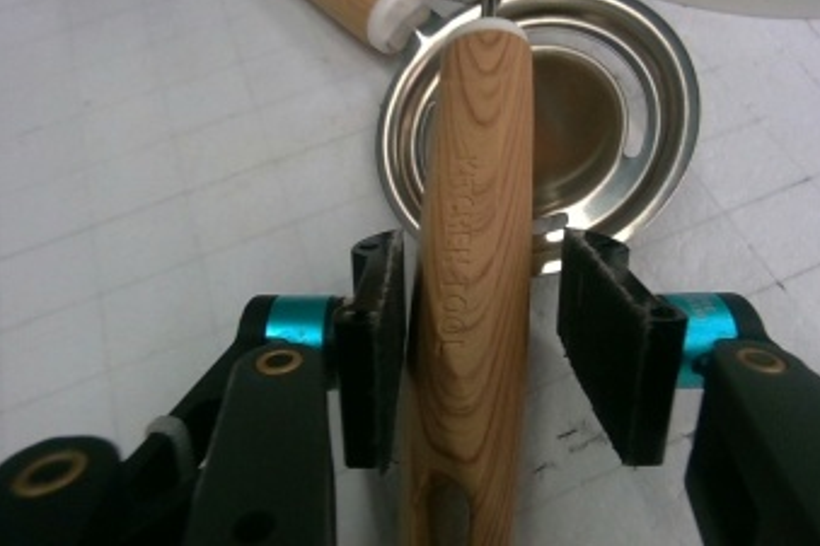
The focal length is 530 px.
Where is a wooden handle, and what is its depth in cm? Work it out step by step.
Position in the image: (468, 346)
Edge pixels: (420, 280), (528, 287)
Apparent size = sqrt((528 - 420)^2 + (287 - 280)^2) = 108 px
Physical size: about 2.0 cm
Distance from the camera = focal length * physical size / apparent size = 530 * 2.0 / 108 = 9.8 cm
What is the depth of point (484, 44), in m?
0.111
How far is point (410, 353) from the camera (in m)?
0.090
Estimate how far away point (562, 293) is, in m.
0.093
